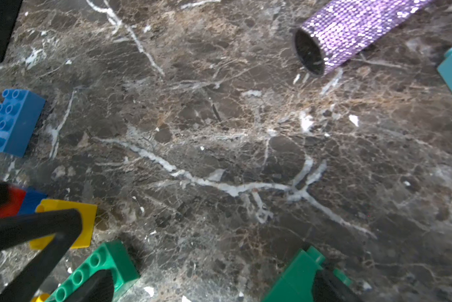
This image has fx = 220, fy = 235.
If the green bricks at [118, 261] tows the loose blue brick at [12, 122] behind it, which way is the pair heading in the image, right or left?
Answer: right
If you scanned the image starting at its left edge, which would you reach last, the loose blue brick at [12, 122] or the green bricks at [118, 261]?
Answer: the green bricks
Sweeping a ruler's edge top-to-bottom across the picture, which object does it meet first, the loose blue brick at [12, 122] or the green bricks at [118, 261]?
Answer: the loose blue brick
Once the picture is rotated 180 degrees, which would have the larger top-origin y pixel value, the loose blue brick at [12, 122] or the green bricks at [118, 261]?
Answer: the loose blue brick
